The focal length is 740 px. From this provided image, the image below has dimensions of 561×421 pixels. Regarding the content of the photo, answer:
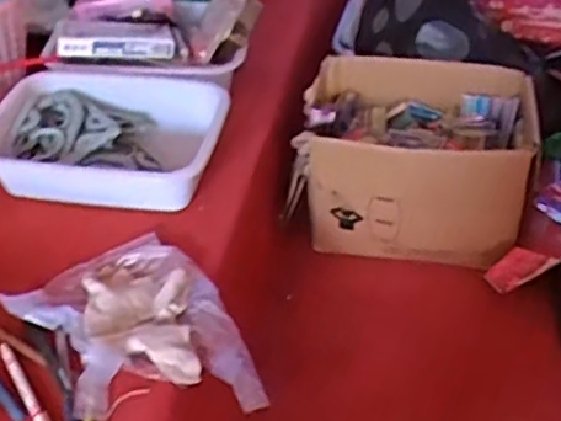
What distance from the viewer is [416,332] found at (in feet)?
3.38

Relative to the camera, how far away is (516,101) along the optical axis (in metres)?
1.05

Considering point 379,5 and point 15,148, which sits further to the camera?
point 379,5

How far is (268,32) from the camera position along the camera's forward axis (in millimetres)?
1424

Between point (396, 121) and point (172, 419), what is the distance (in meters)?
0.59

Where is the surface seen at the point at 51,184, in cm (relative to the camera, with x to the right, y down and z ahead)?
(-27.9, -3.2, 90.7)

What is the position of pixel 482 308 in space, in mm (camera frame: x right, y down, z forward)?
(279, 135, 1013)

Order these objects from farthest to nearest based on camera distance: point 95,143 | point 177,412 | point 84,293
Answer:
point 95,143 → point 84,293 → point 177,412

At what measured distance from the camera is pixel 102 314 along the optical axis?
78.4 centimetres

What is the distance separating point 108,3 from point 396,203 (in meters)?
0.54

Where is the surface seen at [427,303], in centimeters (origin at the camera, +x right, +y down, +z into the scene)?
(20.7, 13.1, 103.5)

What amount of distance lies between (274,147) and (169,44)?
0.21 meters

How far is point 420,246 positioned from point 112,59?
510mm

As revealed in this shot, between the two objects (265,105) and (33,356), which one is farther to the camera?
(265,105)

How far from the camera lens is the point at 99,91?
104.9 cm

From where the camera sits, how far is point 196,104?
1.00 m

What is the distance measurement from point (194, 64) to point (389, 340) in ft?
1.58

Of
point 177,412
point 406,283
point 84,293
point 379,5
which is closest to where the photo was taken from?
point 177,412

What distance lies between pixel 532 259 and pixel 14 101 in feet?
2.37

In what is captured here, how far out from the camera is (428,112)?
1.13m

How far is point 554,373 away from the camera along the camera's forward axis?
957 millimetres

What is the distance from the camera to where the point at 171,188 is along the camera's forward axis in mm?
885

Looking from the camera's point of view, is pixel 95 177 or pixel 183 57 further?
pixel 183 57
